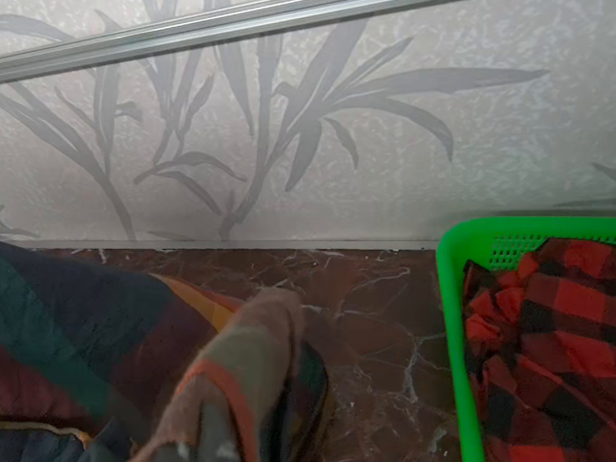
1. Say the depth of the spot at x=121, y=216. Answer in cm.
81.0 cm
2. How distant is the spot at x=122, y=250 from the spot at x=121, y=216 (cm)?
6.4 cm
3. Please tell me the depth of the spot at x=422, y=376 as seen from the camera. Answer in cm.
61.8 cm
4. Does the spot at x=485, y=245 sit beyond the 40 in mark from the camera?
no
